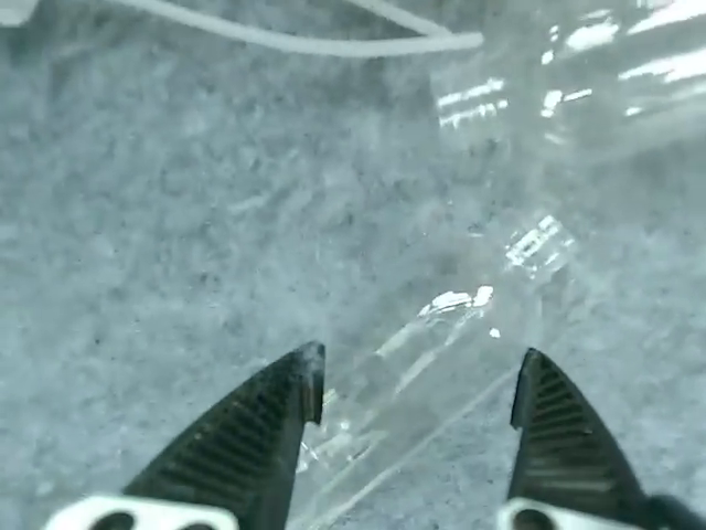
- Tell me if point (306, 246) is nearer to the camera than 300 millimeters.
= Yep
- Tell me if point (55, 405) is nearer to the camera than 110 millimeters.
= Nope
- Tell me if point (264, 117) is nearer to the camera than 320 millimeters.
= Yep
